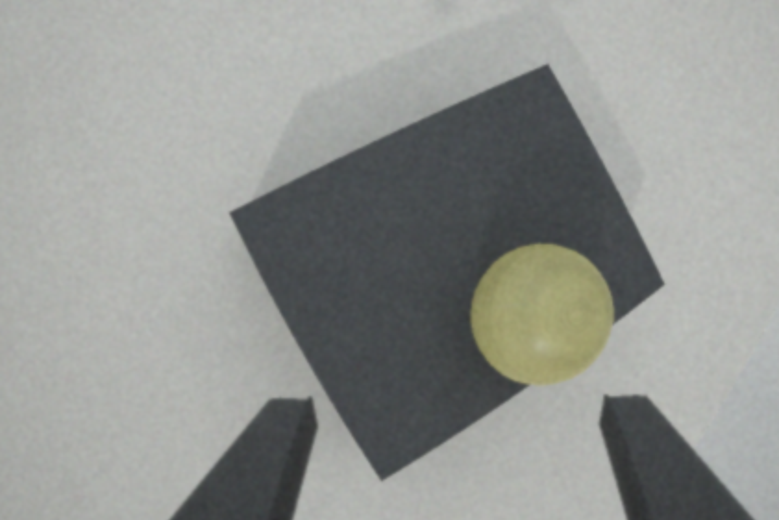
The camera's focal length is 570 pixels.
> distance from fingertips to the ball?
About 0.057 metres.
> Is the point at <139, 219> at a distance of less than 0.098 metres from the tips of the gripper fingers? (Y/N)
N.
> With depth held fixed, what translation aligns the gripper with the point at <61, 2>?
Left: 0.174 metres, up: 0.081 metres.
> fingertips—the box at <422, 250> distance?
About 0.091 metres.
